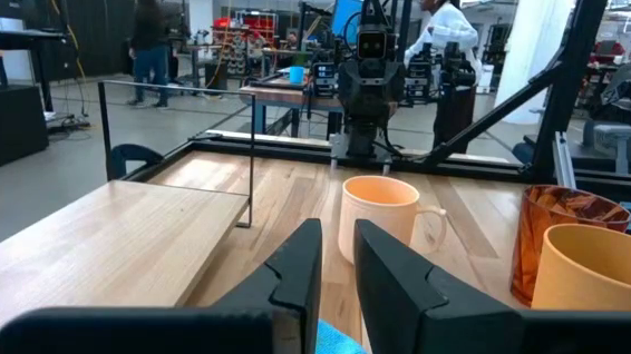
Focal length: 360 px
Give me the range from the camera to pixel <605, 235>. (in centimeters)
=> About 27.9 cm.
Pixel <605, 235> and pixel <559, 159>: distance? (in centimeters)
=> Roughly 49.3 cm in a straight line.
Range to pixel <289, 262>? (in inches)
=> About 3.0 in from the camera.
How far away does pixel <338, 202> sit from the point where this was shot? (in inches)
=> About 23.4 in from the camera.
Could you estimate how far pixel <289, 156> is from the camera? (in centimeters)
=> Somewhere near 78.7 cm.
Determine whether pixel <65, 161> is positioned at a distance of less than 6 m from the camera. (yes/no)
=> Yes.
